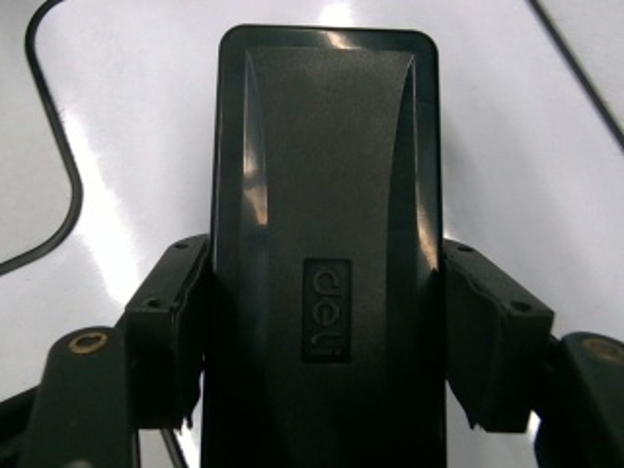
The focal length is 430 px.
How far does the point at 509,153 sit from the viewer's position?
13.7 centimetres

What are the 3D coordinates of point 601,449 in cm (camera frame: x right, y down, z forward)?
(3.2, 2.4, 5.0)

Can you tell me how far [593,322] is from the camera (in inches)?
5.10

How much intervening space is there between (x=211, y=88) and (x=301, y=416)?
0.346 feet

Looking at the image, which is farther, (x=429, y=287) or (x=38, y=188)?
(x=38, y=188)

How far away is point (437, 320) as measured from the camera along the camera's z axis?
0.080 meters

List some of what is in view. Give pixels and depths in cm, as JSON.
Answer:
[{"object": "black eraser", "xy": [328, 242], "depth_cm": 7.8}]

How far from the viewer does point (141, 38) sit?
13.8 cm

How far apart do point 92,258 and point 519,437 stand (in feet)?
0.423

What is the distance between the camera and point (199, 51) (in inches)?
5.44

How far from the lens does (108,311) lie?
0.122 m

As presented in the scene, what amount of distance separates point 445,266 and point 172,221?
3.25 inches

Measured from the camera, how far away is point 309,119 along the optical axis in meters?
0.082

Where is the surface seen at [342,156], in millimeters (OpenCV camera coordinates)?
(6, -15, 81)

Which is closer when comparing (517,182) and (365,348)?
(365,348)

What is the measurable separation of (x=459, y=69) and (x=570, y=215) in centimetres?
5.7

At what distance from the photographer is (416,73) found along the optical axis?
0.278 ft

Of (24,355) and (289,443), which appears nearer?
(289,443)
